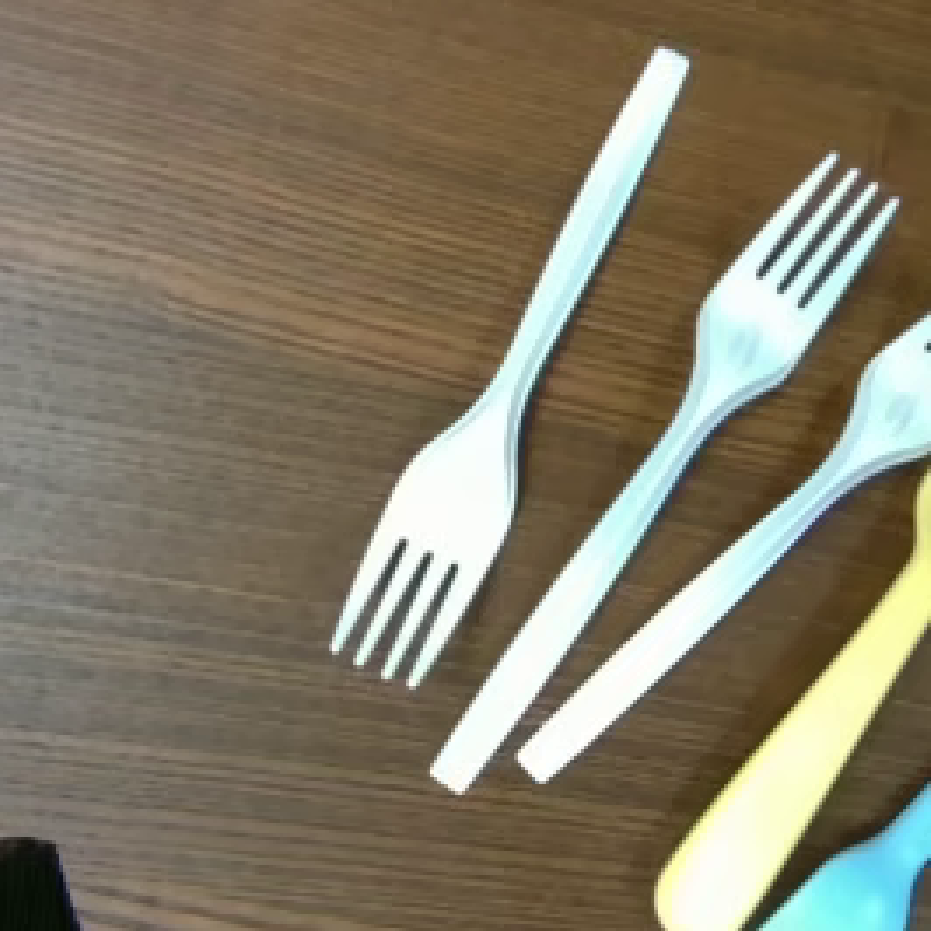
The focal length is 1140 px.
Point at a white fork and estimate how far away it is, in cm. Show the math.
Location: (768, 309)
Opposite edges: (447, 786), (855, 175)
Apparent size = sqrt((855 - 447)^2 + (786 - 175)^2) = 735 px
Physical size: about 17.8 cm
Depth = focal length * physical size / apparent size = 1140 * 17.8 / 735 = 27.6 cm
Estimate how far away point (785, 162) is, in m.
0.284
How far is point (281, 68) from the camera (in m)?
0.265
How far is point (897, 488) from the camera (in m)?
0.277
